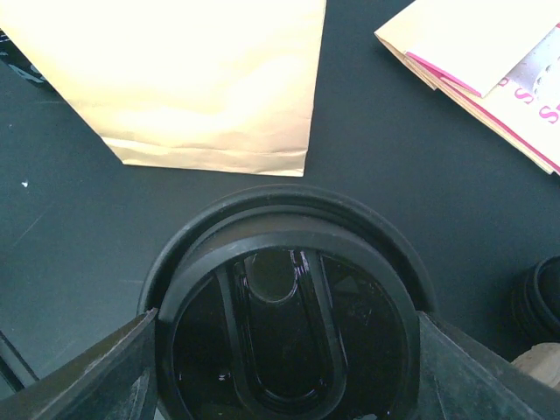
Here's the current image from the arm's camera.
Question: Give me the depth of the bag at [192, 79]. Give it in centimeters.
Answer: 25.1 cm

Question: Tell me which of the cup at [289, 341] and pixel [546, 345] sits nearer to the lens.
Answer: the cup at [289, 341]

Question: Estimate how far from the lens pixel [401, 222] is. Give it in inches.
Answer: 14.5 in

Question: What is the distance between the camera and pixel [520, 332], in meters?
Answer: 0.325 m

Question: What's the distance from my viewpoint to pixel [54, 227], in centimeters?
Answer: 37.3 cm

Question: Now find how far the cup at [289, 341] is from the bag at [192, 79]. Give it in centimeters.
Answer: 21.4 cm

